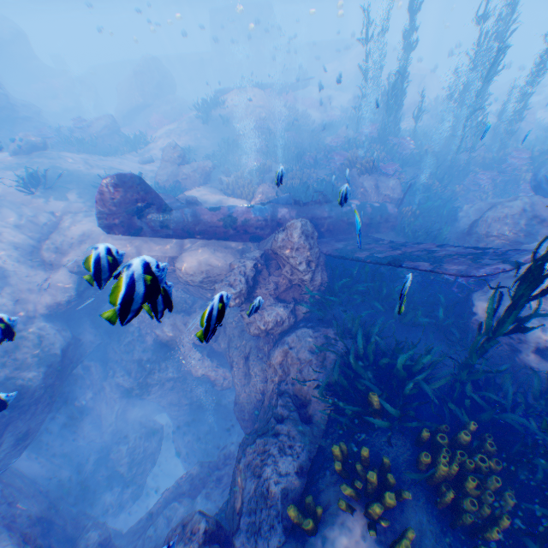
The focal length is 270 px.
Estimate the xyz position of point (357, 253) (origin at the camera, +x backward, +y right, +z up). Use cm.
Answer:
(-840, 256, 62)

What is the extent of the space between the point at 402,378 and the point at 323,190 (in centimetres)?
908

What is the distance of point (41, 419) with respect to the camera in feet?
27.9

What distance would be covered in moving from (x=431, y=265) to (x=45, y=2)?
63571 millimetres

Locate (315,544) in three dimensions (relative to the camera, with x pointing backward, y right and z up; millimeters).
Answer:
(-3928, 595, -3873)

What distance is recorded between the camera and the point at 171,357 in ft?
39.8

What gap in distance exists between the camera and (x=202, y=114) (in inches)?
850

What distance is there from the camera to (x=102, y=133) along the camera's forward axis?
68.3 ft

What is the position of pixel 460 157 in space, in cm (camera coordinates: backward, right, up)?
(-1764, 1199, 752)

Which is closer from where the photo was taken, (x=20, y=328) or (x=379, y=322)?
(x=379, y=322)

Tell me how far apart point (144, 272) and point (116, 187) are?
643 cm

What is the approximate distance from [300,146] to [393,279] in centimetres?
1506

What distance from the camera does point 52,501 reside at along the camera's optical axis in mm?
9562

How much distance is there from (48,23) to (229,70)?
58.1 meters

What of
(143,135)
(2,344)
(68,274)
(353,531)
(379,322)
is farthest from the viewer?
(143,135)

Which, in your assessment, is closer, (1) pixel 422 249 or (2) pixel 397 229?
(1) pixel 422 249

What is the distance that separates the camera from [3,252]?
10531 mm

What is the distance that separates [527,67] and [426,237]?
9036cm

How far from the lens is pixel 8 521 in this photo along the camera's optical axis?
6.63 m

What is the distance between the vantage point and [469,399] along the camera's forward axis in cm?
557

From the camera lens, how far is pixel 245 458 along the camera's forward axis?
534cm

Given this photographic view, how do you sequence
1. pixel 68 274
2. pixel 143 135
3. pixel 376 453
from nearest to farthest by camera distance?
pixel 376 453 → pixel 68 274 → pixel 143 135

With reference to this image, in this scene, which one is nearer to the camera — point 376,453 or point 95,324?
point 376,453
